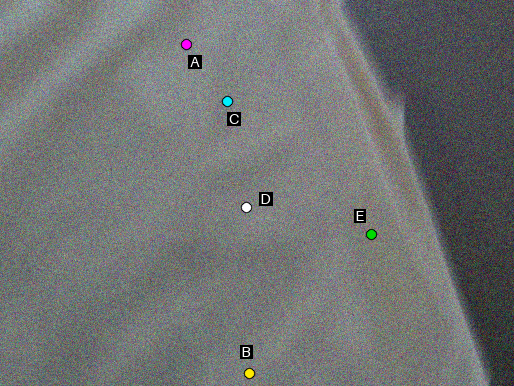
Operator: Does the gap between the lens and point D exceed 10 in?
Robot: No
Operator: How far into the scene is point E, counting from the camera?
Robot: 6.4 in
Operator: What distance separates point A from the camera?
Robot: 7.6 in
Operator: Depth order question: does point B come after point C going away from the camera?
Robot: No
